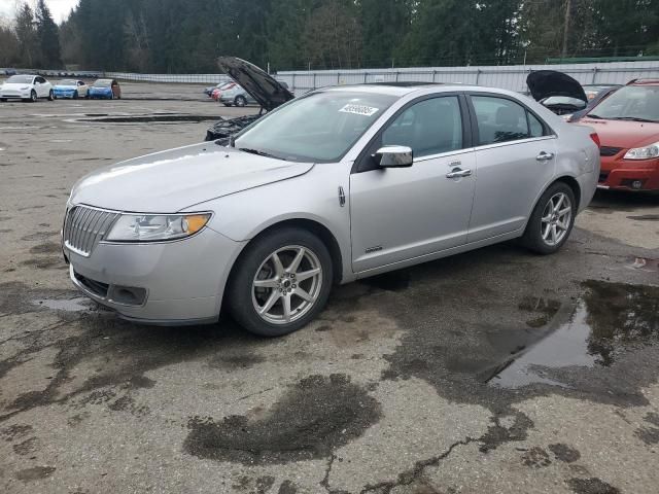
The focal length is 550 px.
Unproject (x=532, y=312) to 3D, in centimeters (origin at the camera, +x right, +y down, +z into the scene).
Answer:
(154, 50, 416)

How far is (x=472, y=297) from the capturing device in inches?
173

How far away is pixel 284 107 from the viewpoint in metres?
5.02

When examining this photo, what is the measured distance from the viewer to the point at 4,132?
50.8 ft

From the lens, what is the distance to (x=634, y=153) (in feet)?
23.8

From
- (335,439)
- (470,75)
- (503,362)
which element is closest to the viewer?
(335,439)

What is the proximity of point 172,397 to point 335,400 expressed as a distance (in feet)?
2.91

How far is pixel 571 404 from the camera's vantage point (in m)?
2.97

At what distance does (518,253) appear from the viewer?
552cm

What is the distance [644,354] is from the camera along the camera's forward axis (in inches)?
140

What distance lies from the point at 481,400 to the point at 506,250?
2.91m

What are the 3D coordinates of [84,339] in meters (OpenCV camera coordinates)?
(-1.62, 0.61, 3.64)

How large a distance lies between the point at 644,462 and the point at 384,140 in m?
2.57

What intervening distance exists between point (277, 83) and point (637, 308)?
7385mm

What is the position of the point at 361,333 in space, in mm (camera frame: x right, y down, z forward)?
(222, 596, 3760)

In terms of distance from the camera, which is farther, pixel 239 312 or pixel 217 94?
pixel 217 94

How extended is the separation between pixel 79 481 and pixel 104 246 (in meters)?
1.36

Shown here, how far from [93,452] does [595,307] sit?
144 inches

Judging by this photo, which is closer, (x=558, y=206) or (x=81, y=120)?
(x=558, y=206)

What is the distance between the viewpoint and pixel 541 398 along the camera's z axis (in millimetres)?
3025

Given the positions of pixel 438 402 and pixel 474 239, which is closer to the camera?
pixel 438 402

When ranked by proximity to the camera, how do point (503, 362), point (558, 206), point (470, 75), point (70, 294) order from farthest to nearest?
point (470, 75)
point (558, 206)
point (70, 294)
point (503, 362)

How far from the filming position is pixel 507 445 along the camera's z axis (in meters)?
2.65
